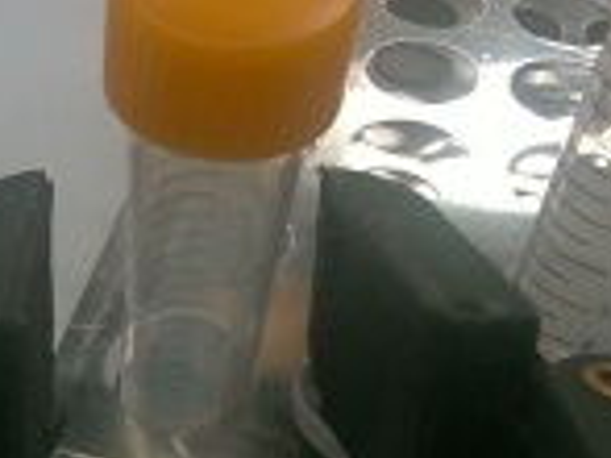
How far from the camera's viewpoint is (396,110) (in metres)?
0.152

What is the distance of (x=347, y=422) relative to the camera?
100 millimetres

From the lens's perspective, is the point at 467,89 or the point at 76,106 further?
the point at 76,106

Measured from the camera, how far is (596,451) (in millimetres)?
68

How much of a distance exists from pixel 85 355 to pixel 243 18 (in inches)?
2.19

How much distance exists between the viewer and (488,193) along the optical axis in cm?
13.9

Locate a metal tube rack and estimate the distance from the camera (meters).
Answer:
(463, 52), 0.167 meters

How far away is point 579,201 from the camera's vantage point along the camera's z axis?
0.115m

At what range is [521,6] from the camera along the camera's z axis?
0.586ft

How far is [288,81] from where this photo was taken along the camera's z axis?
2.78 inches

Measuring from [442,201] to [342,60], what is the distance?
6.5 centimetres

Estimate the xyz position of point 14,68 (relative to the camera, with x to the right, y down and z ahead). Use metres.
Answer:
(-0.090, -0.050, 0.271)

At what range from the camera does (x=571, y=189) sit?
0.378 ft

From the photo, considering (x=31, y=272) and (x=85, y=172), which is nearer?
(x=31, y=272)

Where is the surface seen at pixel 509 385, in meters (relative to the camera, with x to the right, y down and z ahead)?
(0.016, 0.013, 0.077)

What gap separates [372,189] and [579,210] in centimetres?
3.3

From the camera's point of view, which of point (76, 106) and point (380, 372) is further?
point (76, 106)
